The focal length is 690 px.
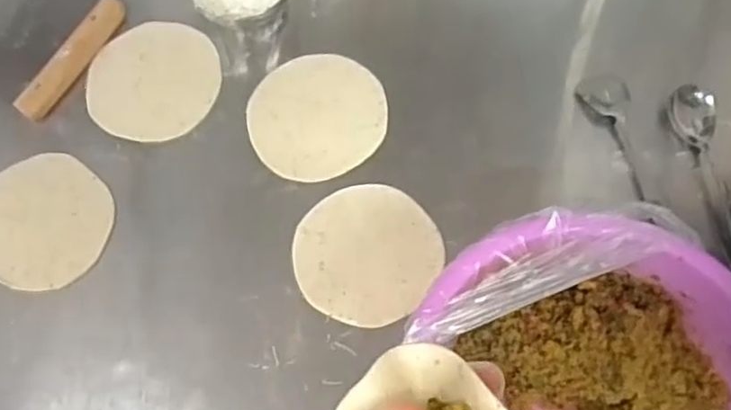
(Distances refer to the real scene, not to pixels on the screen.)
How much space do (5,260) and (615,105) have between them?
0.583m

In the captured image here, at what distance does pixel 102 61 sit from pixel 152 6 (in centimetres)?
17.1

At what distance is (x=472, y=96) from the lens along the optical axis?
0.682 m

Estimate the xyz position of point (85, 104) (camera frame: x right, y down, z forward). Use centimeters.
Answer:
(-27.8, -10.0, 66.6)

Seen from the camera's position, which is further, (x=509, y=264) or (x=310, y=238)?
(x=310, y=238)

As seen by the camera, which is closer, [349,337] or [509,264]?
[509,264]

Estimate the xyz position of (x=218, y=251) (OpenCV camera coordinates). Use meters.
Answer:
(-0.135, 0.043, 0.620)

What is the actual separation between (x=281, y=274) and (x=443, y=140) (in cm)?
20.4

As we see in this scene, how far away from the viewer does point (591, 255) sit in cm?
51.6

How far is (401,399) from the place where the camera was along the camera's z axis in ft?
0.919

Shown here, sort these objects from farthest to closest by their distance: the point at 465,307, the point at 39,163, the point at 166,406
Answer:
1. the point at 39,163
2. the point at 166,406
3. the point at 465,307

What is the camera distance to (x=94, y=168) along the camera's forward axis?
0.643 metres

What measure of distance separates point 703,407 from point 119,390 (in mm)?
473

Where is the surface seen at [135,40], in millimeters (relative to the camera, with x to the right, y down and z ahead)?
(-230, -165, 673)

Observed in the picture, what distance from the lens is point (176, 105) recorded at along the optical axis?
2.189ft

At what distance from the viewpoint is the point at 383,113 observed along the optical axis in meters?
0.671

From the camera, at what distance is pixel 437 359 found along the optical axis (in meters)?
0.277

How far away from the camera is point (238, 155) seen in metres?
0.650

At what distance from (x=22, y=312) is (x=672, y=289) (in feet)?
1.788

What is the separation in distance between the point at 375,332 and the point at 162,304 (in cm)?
19.3

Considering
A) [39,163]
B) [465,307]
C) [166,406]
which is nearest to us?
[465,307]

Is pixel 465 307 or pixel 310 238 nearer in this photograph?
pixel 465 307

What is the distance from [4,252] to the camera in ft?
1.994
